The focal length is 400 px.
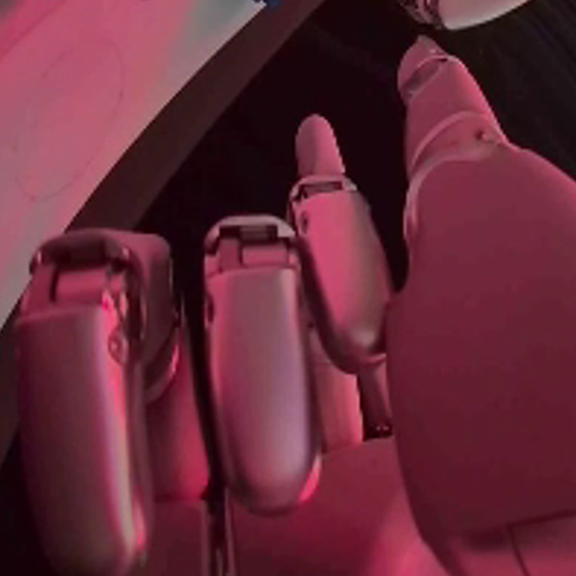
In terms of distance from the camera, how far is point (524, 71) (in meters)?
0.982

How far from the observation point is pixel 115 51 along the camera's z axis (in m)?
0.159

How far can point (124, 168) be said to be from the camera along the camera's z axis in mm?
229

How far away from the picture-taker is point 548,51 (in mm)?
1075

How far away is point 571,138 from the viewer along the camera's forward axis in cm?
98.1

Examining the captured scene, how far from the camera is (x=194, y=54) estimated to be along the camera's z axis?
0.225m

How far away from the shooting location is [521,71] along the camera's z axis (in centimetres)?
97.6

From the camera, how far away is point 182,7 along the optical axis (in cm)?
18.4

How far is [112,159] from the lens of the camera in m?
0.210
